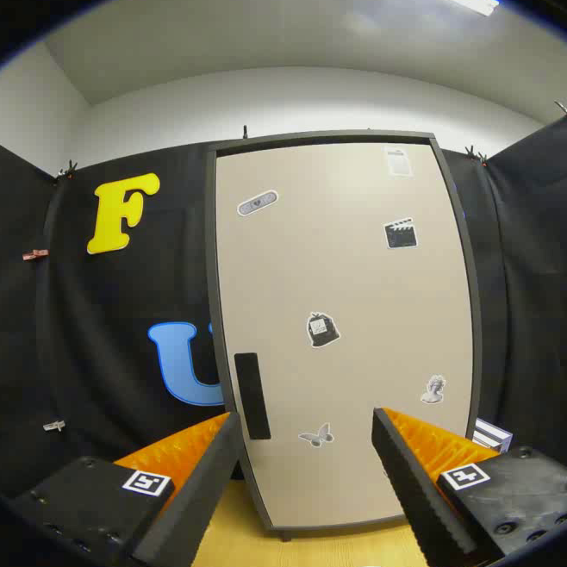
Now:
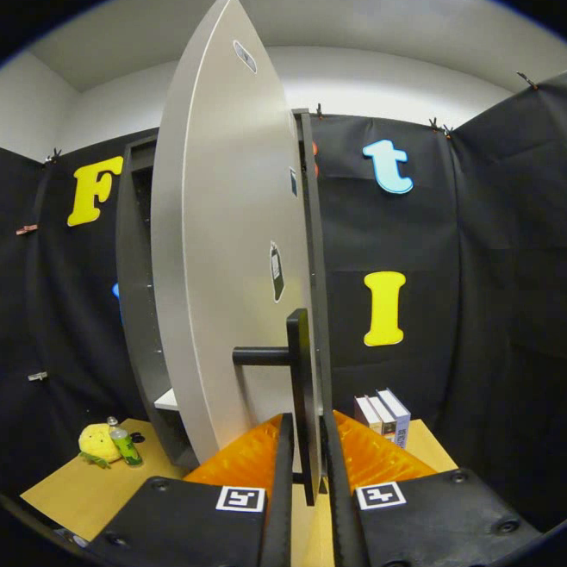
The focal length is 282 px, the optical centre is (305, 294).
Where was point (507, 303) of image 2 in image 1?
[553, 324]
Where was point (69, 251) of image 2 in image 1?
[88, 282]
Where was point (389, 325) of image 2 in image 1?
hidden
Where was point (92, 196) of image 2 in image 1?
[119, 218]
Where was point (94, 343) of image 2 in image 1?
[129, 388]
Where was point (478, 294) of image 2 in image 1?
[524, 317]
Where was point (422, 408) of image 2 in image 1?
hidden
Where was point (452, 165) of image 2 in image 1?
[492, 194]
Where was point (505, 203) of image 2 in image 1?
[545, 230]
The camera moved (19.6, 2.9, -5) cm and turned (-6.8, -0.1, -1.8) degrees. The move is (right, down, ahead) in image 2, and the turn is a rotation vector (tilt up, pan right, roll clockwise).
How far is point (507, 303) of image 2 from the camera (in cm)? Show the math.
Same point in image 1: (553, 324)
Lens distortion: too large to triangulate
Depth by eye ≈ 74.4 cm
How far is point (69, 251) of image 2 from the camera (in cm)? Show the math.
Same point in image 1: (88, 282)
Lens distortion: too large to triangulate
Depth by eye ≈ 72.1 cm
